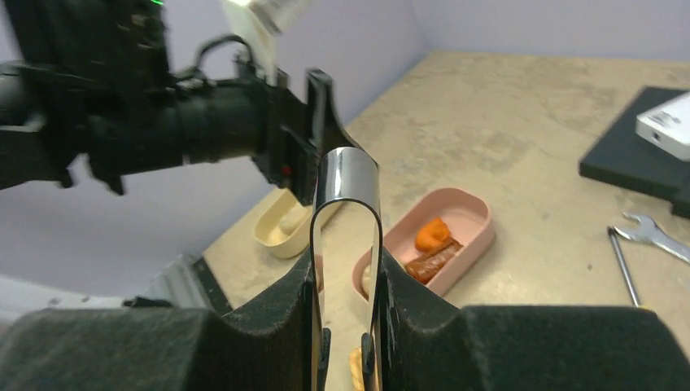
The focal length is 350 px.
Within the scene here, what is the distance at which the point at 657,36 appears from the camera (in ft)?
1.660

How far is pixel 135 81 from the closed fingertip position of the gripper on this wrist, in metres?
0.161

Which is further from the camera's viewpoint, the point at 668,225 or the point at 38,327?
the point at 668,225

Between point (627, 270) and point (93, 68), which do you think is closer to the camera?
point (93, 68)

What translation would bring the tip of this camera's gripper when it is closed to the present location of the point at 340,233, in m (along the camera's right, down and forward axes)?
(-0.016, 0.026, 0.413)

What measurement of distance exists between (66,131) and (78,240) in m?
0.482

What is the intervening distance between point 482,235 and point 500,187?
0.113 meters

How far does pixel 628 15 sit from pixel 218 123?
0.613 m

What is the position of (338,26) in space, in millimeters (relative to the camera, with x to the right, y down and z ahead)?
(-28, -356, 721)

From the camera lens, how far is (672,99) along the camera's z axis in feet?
1.407

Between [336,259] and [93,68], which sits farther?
[336,259]

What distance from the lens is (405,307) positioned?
0.080 metres

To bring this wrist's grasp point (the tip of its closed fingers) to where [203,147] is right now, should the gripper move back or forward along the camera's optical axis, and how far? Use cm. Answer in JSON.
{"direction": "forward", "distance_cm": 9.6}

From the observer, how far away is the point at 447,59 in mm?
796

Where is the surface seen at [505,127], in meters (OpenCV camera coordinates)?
(0.246, -0.116, 0.563)

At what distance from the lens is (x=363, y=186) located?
0.102m

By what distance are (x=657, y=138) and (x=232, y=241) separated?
0.656m

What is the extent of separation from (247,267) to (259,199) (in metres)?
0.191

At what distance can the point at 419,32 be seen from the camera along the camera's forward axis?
843 mm

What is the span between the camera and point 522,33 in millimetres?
659

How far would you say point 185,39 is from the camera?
57.4 cm

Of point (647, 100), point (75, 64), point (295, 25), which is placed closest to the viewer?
point (75, 64)

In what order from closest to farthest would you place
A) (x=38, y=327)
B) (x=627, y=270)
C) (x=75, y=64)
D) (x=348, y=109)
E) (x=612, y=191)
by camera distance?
1. (x=38, y=327)
2. (x=75, y=64)
3. (x=627, y=270)
4. (x=612, y=191)
5. (x=348, y=109)

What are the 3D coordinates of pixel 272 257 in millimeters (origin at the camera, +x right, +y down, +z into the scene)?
(-134, 95, 595)

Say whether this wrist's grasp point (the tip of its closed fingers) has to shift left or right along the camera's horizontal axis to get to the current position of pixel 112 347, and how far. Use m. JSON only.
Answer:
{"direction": "left", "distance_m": 0.020}

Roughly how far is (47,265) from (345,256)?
0.494m

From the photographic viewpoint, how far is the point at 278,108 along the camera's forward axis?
0.250 metres
